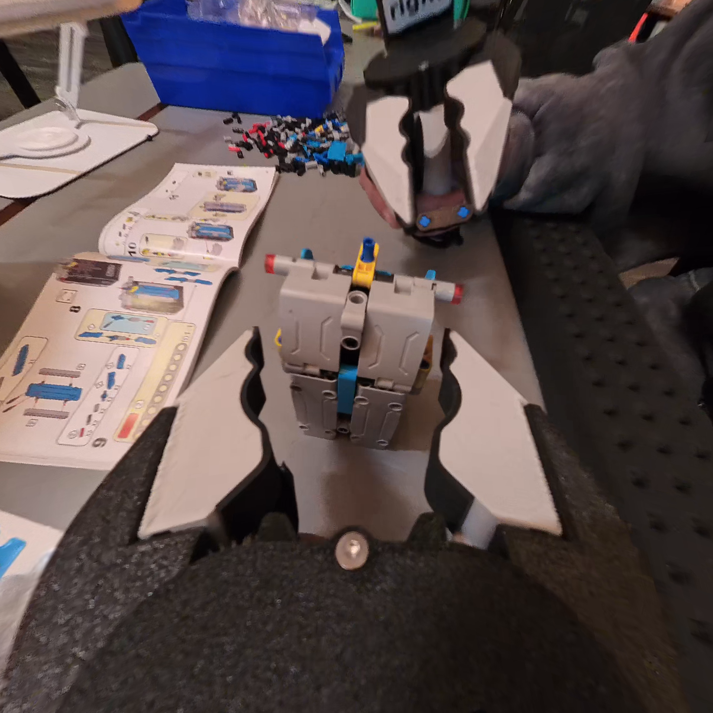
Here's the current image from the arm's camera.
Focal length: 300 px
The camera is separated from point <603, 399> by 199 mm.
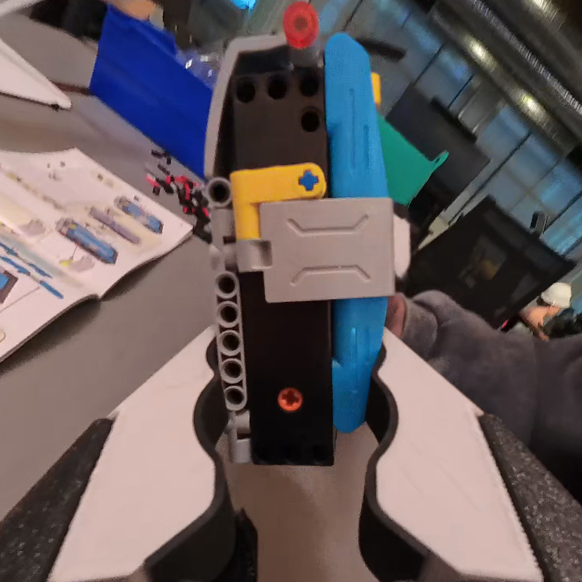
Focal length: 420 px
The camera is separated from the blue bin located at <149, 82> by 592 mm.
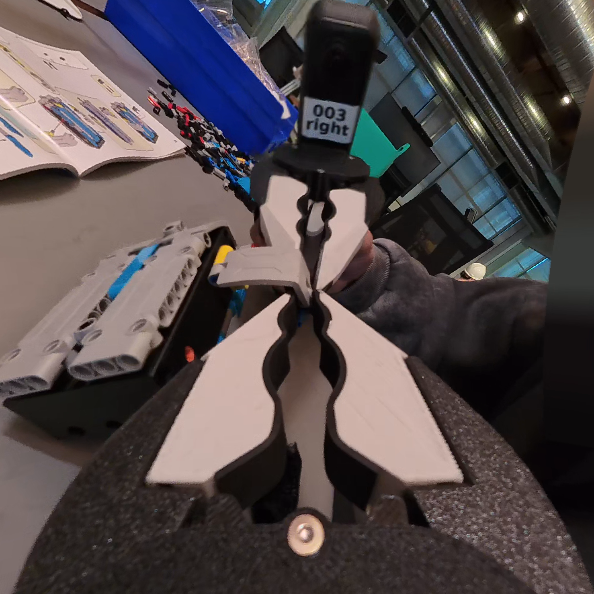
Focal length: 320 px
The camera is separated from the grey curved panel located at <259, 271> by 134 mm.
